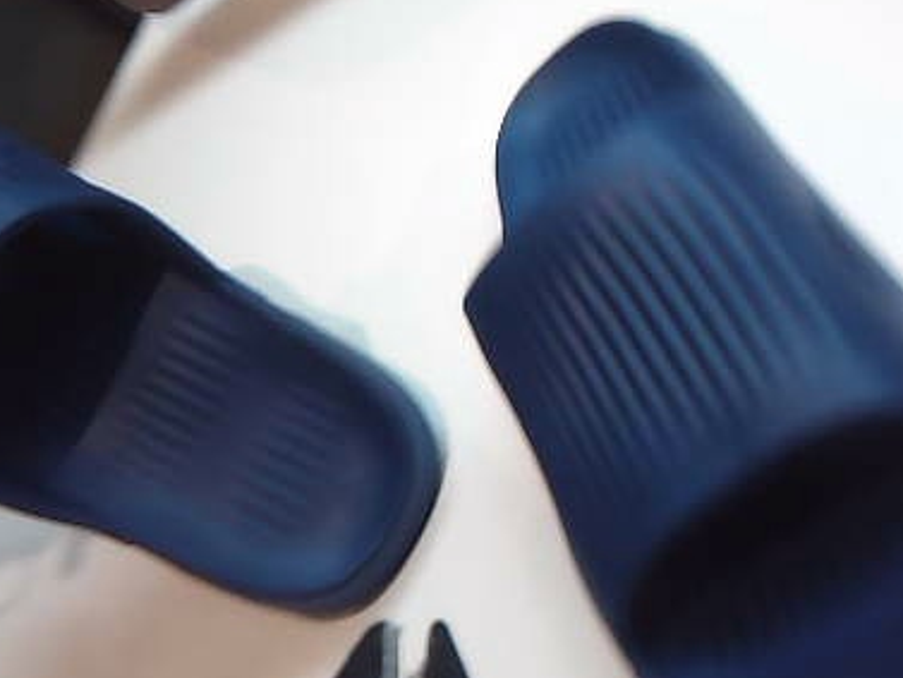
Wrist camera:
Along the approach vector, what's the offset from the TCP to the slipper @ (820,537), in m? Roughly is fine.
About 0.11m.
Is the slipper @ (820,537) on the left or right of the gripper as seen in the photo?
Right.
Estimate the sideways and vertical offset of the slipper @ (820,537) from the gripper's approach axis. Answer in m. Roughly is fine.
0.08m to the right; 0.11m down.
